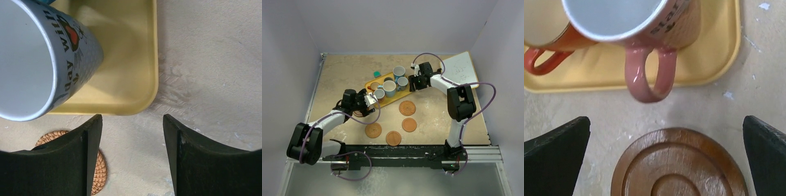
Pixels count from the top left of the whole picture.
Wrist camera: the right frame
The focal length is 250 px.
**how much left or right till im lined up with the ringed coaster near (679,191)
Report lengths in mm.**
Right: 8 millimetres

